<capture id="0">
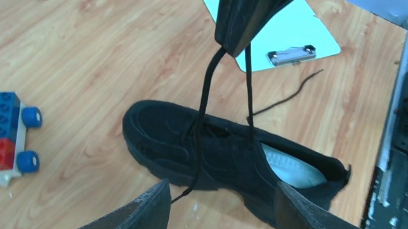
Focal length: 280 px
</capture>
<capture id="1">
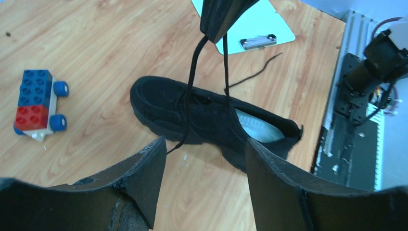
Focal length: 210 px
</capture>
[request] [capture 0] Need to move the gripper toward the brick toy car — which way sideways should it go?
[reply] left
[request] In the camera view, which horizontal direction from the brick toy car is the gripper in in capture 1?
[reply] right
